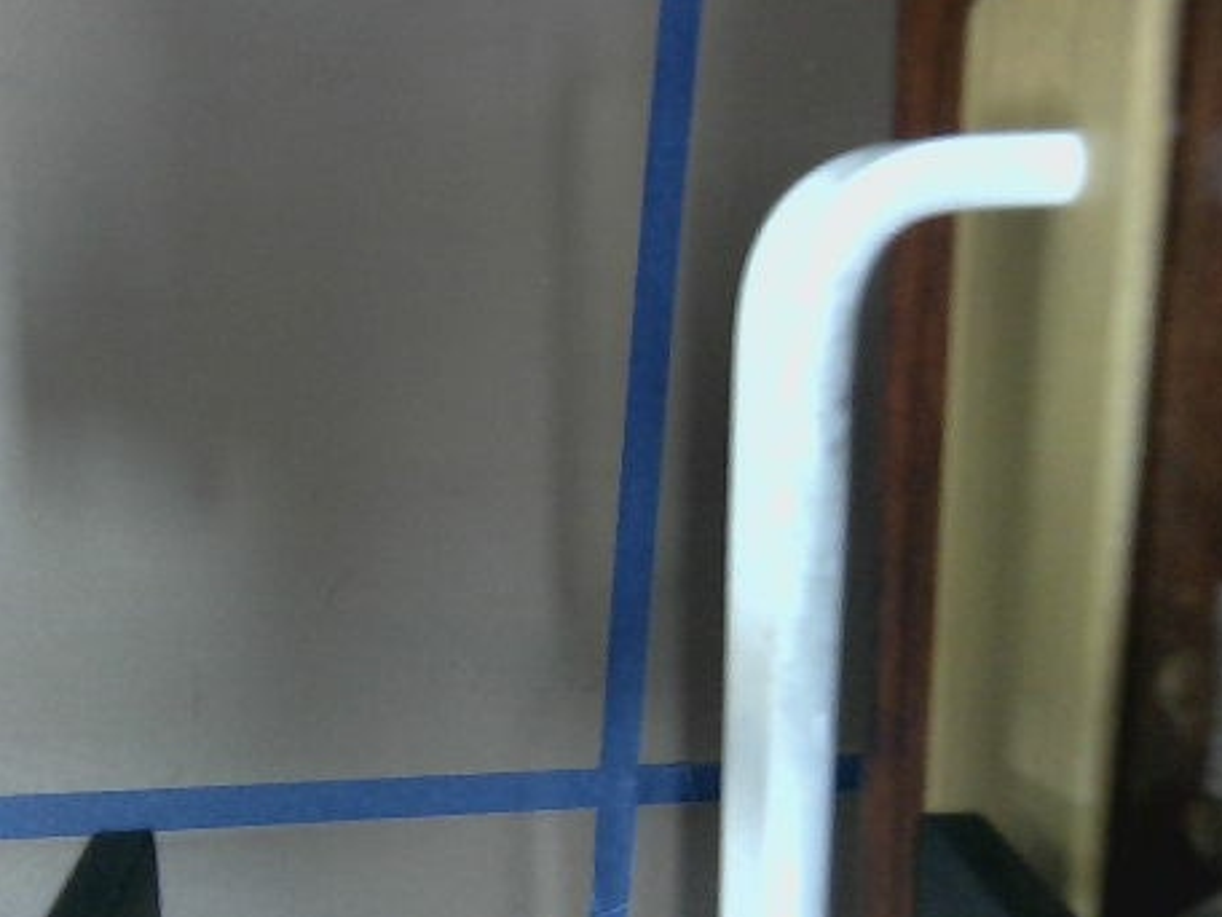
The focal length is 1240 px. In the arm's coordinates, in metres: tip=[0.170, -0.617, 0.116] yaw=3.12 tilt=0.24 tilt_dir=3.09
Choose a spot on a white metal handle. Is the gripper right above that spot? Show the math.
White metal handle: pixel (826, 237)
Spot straight below the gripper: (359, 598)
Offset right in the image ≈ 0.023 m
Offset up in the image ≈ 0.078 m
Image right, in the arm's axes = (cos(yaw), sin(yaw)) = (cos(3.12), sin(3.12)) = (-1.000, 0.022)
Image up, in the arm's axes = (-sin(yaw), cos(yaw)) = (-0.022, -1.000)
Move = offset right * image right + offset up * image up = 0.023 * (-1.000, 0.022) + 0.078 * (-0.022, -1.000) = (-0.025, -0.077) m
Goal = tip + move = (0.170, -0.617) + (-0.025, -0.077) = (0.145, -0.694) m
Length of the move = sqrt((-0.025)^2 + (-0.077)^2) = 0.081 m
Lined up (within 0.02 m)? 0.081 >= 0.02, so no
